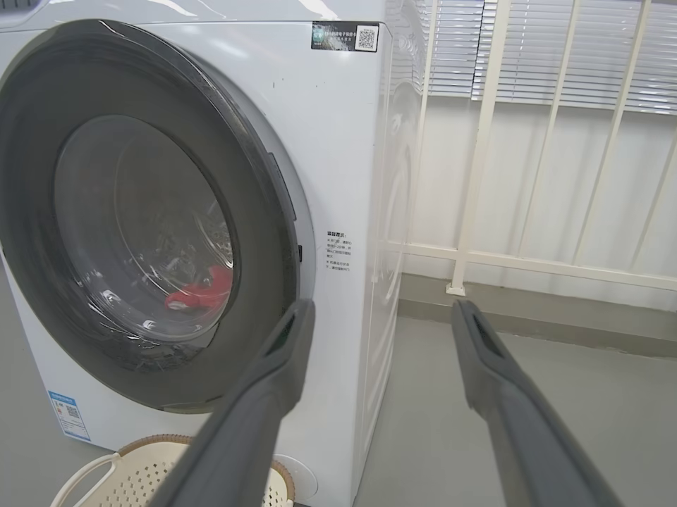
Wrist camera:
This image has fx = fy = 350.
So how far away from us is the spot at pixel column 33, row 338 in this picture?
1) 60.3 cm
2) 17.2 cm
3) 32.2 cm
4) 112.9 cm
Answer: 1
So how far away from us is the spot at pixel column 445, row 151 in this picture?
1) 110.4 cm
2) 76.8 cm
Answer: 1
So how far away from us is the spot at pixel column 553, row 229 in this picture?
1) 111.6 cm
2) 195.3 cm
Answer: 1
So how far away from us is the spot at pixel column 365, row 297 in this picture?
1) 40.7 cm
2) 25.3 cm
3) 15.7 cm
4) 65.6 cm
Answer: 1
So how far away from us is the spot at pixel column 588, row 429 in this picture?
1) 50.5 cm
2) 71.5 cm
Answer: 2
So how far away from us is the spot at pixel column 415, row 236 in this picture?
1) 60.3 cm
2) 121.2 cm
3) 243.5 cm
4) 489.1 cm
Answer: 2
